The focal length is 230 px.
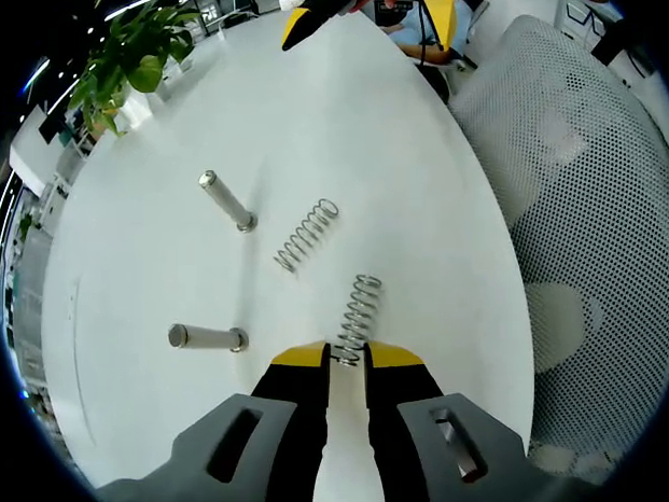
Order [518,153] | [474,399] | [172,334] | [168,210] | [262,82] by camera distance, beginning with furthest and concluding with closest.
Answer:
[262,82] > [168,210] > [518,153] > [474,399] > [172,334]

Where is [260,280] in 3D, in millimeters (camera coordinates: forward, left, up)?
(147, 50, -20)

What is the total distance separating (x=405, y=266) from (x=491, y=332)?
74 millimetres

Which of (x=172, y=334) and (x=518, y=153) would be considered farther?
(x=518, y=153)

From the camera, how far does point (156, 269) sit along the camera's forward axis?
163mm

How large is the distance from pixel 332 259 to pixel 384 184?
0.224ft

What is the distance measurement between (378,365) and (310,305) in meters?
0.061

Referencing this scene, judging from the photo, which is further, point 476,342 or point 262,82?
point 262,82

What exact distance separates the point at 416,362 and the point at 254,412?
0.067m

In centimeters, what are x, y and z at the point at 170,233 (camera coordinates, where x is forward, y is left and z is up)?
(17.6, 15.5, 1.6)

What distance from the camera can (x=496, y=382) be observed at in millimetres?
100

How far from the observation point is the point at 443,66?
0.555 metres

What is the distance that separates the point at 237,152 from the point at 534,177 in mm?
279

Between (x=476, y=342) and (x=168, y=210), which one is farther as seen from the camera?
(x=168, y=210)

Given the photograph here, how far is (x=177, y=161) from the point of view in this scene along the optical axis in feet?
0.717

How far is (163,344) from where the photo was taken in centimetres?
13.7

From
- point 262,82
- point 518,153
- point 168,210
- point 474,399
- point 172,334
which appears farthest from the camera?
point 262,82

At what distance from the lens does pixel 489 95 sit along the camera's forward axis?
5.68 inches

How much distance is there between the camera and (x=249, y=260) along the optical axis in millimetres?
153

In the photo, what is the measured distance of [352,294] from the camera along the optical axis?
136mm

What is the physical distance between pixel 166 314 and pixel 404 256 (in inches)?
7.48

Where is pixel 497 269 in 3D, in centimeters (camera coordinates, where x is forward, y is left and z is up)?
(12.7, -11.1, -1.4)

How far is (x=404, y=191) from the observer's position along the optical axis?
0.158m
